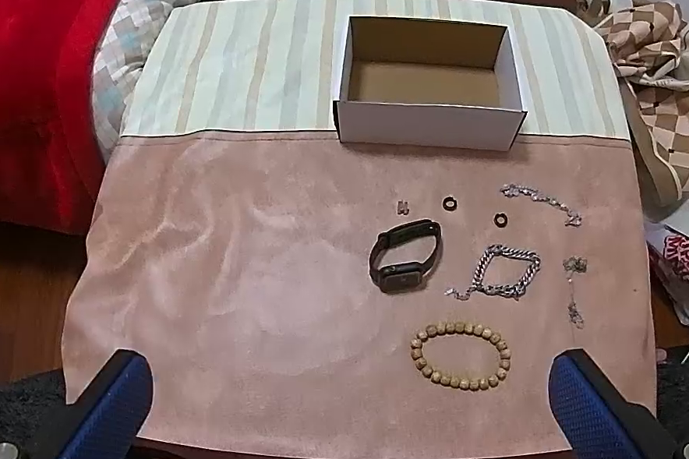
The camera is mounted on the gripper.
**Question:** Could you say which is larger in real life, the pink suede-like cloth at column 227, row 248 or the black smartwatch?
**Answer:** The pink suede-like cloth.

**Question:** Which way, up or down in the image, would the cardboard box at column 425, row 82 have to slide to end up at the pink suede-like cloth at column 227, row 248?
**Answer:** Down.

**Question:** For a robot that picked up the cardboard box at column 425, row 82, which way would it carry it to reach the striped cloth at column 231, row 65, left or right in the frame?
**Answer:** Left.

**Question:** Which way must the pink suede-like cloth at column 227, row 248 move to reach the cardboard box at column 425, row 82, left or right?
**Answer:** Right.

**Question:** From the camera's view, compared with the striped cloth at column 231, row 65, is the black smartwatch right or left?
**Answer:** Right.

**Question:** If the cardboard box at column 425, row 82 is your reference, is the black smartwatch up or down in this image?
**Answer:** Down.

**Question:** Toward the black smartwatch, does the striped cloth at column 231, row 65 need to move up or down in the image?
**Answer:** Down.

